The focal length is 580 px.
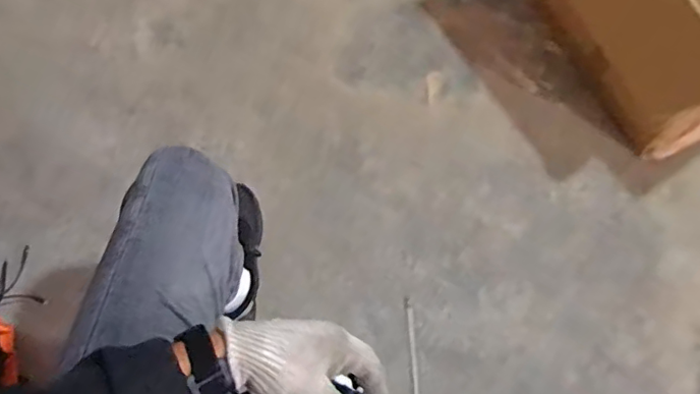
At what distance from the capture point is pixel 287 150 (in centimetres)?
109.0

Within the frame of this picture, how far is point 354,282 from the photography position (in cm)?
104.4

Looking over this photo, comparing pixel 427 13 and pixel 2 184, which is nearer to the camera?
pixel 2 184

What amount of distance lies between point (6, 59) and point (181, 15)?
0.367m

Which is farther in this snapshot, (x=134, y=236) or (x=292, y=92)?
(x=292, y=92)

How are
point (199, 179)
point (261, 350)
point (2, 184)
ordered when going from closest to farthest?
point (261, 350) → point (199, 179) → point (2, 184)

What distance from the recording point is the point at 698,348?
1121 millimetres

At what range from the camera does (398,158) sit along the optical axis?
1112mm

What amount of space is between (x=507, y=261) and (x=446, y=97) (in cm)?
32.3

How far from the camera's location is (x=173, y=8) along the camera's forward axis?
112.9 centimetres

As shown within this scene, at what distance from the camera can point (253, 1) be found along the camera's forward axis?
1.169 metres

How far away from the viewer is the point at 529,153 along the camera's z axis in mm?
1155

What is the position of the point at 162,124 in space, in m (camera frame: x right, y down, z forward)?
(-0.357, -0.138, 1.067)

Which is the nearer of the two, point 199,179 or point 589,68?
point 199,179

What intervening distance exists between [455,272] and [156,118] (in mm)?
619

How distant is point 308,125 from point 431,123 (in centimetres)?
23.0

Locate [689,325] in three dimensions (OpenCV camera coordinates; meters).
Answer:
(0.578, 0.224, 1.134)

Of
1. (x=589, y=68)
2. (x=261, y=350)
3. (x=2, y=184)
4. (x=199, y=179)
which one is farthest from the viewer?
(x=589, y=68)

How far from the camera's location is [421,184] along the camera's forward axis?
1.112 metres

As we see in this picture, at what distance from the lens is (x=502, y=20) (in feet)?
4.001

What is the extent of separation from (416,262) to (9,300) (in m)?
0.724

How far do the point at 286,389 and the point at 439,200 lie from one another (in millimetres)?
689

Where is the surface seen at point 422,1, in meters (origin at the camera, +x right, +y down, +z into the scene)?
(0.140, -0.396, 1.228)
